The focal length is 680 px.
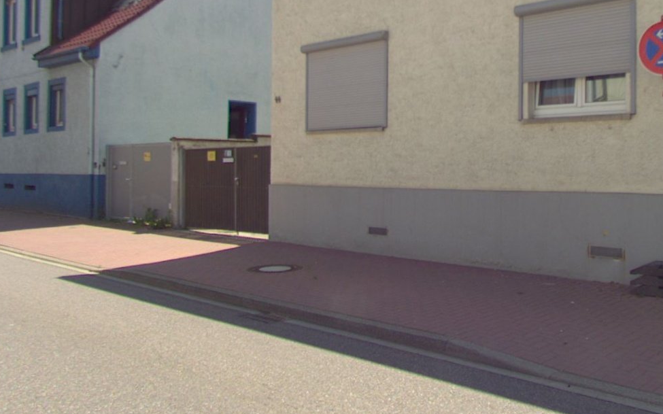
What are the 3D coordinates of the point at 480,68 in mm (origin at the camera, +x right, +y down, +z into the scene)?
(2096, -1888, 9260)

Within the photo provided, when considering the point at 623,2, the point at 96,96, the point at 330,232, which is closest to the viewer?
the point at 623,2

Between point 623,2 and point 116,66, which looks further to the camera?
point 116,66

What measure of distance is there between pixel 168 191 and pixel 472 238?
897 cm

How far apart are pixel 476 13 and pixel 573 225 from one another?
3.24m

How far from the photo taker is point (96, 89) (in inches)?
725

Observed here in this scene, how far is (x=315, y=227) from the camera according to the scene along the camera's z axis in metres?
12.0

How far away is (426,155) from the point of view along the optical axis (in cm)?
1006

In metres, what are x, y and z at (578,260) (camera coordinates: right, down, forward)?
(3.06, 0.66, 8.17)

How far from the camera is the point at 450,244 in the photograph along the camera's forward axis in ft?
31.8

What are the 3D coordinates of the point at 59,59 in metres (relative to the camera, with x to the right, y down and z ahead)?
(-7.31, -3.94, 19.32)

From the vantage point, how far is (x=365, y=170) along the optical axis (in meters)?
11.0

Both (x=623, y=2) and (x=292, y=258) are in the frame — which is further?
(x=292, y=258)

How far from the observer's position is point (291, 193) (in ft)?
41.0

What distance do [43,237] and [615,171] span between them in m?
12.4

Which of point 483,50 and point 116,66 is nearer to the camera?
point 483,50

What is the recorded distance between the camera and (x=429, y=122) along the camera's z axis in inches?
394

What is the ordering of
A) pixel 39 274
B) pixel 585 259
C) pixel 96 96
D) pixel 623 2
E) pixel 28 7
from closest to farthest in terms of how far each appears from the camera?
1. pixel 623 2
2. pixel 585 259
3. pixel 39 274
4. pixel 96 96
5. pixel 28 7

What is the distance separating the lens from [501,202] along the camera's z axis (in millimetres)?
8996

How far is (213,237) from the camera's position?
14.4 m

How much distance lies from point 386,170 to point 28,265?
600 cm

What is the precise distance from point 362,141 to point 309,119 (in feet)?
4.66

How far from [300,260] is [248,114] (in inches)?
469
